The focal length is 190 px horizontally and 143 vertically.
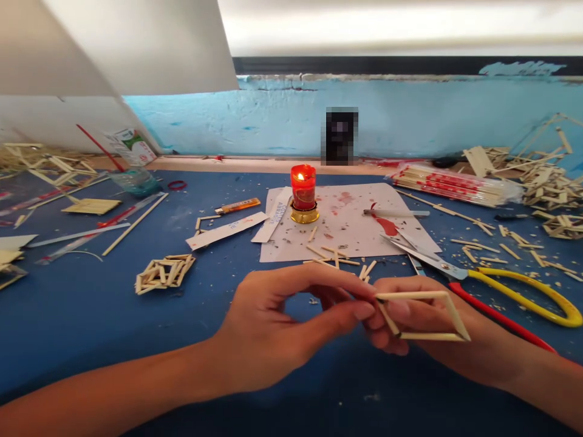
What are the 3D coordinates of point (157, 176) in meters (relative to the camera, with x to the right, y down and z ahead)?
(-0.333, -0.140, 0.503)

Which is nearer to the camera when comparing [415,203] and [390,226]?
[390,226]

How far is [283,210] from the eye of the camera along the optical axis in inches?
14.38

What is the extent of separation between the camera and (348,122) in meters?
0.466

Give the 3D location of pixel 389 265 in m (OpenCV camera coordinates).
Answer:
(0.144, 0.092, 0.262)

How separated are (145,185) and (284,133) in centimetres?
37.2

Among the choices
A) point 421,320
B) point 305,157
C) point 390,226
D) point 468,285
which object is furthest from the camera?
point 305,157

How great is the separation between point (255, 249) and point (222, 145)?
47.0cm

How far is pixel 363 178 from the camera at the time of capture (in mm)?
448

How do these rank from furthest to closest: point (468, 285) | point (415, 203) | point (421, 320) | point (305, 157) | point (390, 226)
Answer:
point (305, 157), point (415, 203), point (390, 226), point (468, 285), point (421, 320)

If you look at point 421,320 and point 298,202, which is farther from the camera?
point 298,202

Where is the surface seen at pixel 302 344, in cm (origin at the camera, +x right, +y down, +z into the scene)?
(0.6, 9.5, 10.7)

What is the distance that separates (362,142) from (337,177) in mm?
162

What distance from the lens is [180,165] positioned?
547 mm

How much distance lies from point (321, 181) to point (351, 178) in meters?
0.075

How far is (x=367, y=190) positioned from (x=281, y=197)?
0.626 ft

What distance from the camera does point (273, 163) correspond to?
1.759 feet

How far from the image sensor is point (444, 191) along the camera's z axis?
1.223 feet

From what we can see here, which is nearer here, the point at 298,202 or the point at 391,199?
the point at 298,202

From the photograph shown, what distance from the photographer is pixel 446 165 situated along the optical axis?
0.481 metres

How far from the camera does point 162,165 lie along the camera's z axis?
551mm

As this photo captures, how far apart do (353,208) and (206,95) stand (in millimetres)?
491

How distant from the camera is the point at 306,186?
0.272 metres
